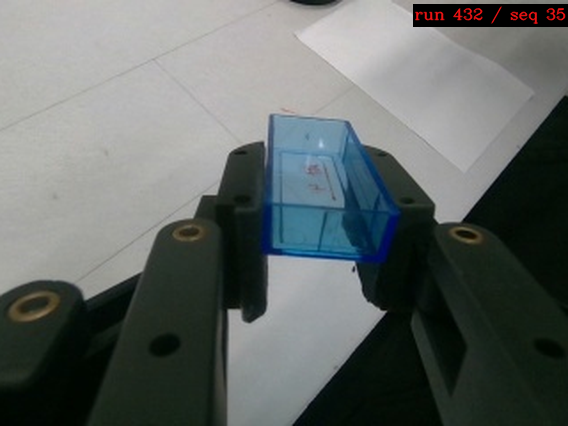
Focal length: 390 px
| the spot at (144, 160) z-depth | 20.2 centimetres |
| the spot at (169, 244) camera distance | 7.6 centimetres |
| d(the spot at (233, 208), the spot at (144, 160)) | 13.5 centimetres |
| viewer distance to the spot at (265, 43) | 26.3 centimetres |
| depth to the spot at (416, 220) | 8.8 centimetres |
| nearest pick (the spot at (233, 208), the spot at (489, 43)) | The spot at (233, 208) |
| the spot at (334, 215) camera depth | 8.6 centimetres |
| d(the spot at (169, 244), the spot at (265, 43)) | 22.3 centimetres |
